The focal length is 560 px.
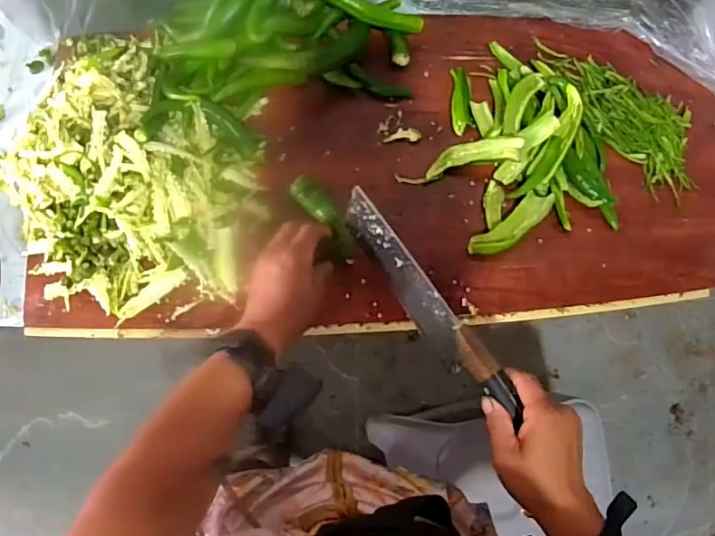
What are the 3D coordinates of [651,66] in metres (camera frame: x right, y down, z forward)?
(0.455, -0.284, 0.715)

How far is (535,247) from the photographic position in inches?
24.21

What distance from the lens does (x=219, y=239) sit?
22.37 inches

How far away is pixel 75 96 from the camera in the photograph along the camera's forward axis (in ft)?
1.760

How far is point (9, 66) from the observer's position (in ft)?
2.037

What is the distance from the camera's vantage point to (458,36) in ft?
2.254

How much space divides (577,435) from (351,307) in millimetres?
266

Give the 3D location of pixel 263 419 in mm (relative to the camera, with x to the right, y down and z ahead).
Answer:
(-76, 128, 452)

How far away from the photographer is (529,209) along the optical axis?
24.27 inches

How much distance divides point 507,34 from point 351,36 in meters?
0.229

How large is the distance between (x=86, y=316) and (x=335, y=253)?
0.272 m

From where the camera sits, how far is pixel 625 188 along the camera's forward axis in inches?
25.55

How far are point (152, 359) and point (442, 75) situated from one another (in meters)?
0.940

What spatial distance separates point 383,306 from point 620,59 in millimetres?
508

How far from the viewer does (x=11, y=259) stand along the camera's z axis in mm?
554

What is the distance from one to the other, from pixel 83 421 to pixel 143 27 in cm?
96.5

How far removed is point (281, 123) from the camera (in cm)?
62.6

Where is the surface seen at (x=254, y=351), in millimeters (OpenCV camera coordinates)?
(-84, 70, 454)
